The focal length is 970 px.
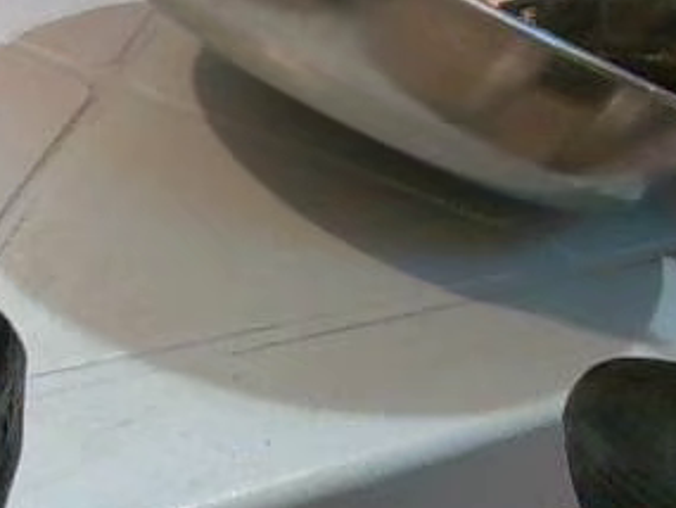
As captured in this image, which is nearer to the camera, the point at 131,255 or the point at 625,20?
the point at 131,255

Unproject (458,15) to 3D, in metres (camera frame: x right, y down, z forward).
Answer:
(0.019, -0.038, 0.158)

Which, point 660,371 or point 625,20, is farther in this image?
point 625,20

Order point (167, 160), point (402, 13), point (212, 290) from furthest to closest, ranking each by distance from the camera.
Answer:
point (167, 160), point (212, 290), point (402, 13)

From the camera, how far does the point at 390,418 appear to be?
17.7 centimetres

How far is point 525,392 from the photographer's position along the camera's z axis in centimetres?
19.3

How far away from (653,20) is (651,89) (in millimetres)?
89

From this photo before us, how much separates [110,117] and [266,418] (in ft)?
0.33

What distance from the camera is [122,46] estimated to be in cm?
26.4

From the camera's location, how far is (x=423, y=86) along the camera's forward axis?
17.2 cm

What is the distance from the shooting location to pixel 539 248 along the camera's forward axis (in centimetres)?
23.5

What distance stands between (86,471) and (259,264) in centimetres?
6.8

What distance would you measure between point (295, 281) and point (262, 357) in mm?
26

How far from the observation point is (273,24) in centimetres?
17.4

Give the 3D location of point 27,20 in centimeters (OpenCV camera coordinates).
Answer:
(-8.6, -6.5, 26.4)

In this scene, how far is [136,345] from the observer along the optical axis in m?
0.17

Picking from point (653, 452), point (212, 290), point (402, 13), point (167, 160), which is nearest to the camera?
point (653, 452)

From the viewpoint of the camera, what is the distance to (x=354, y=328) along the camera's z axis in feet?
0.64

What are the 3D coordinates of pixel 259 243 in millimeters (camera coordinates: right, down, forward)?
(-17, -2, 210)

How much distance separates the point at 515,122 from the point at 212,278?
6.7 centimetres

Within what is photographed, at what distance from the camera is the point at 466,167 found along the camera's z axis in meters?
0.19

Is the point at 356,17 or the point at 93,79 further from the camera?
the point at 93,79

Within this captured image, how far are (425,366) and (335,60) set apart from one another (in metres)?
0.06
